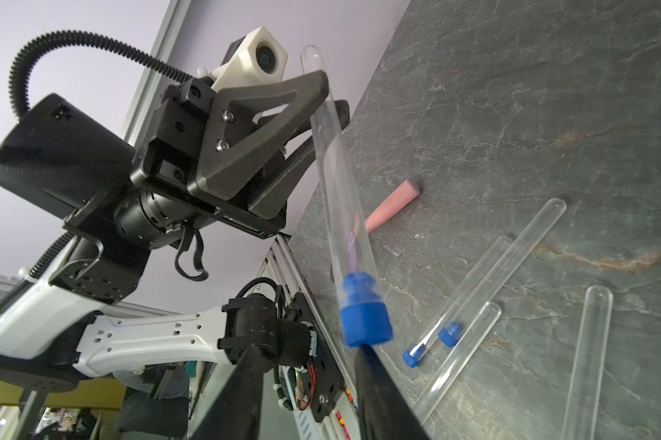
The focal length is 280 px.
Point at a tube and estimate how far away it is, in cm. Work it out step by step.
Pixel: (479, 271)
Edges: (407, 365), (508, 237)
Apparent span = sqrt((508 - 407)^2 + (365 - 237)^2) = 163 px
Actual span ≈ 15.8 cm
Distance = focal length * actual span / apparent span = 280 * 15.8 / 163 = 27.1 cm
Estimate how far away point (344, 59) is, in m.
0.616
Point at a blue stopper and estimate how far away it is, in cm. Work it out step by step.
Pixel: (365, 314)
Edges: (340, 312), (385, 305)
Apparent span = sqrt((385 - 340)^2 + (312 - 305)^2) = 46 px
Actual span ≈ 1.4 cm
Distance = focal length * actual span / apparent span = 280 * 1.4 / 46 = 8.5 cm
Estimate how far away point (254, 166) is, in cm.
14.7
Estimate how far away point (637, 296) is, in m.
0.191
